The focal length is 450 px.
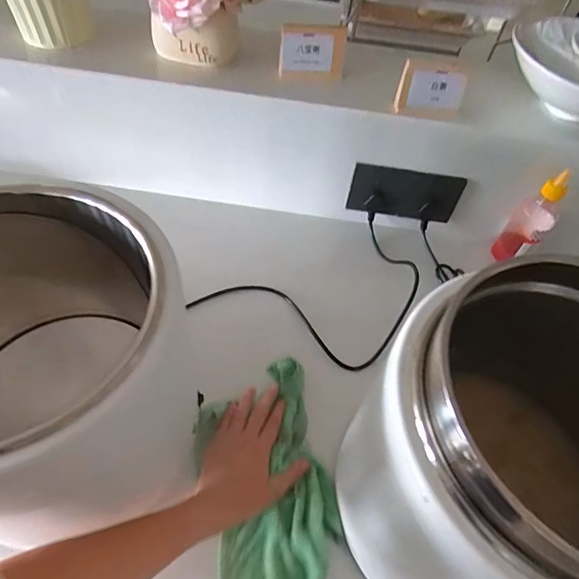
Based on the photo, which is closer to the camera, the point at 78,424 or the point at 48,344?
the point at 78,424

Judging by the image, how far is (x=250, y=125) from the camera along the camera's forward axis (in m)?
0.690

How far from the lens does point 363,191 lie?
72.6 centimetres

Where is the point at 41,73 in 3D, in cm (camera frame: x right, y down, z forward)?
(-35.4, -31.0, 64.9)

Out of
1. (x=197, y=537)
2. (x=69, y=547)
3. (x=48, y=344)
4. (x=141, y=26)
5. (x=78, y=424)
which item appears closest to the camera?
(x=78, y=424)

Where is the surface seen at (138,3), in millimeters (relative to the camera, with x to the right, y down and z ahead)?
(-277, -525, 834)

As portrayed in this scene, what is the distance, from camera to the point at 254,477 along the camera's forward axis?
48.8cm

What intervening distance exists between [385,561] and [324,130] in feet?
1.848

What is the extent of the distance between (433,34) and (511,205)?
0.535 metres

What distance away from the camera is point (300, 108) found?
0.653m

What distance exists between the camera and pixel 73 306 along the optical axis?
560 mm

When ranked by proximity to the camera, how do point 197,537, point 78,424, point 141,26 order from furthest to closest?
point 141,26
point 197,537
point 78,424

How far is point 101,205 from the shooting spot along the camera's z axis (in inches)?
15.65

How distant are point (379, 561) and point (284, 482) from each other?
130 mm

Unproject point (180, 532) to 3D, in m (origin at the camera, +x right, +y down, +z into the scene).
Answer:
(-0.100, 0.222, 0.414)

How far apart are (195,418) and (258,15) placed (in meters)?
0.559

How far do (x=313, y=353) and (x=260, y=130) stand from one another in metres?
0.348

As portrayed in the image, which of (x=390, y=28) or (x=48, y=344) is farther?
(x=390, y=28)

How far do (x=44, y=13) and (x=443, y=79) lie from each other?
737mm

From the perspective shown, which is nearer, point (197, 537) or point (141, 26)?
point (197, 537)

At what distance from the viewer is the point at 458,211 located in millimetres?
741

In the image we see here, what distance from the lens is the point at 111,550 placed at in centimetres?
37.0

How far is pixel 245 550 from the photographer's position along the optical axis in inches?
18.72
